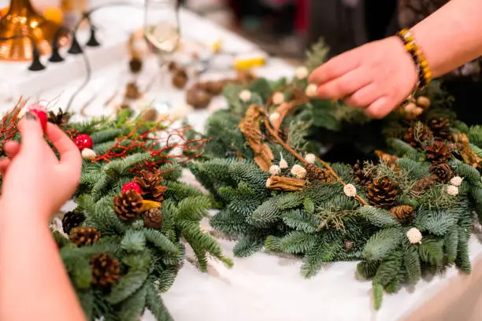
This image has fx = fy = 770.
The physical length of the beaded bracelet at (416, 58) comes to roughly 6.5 cm.
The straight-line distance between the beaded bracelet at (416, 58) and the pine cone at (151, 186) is 31.1 cm.
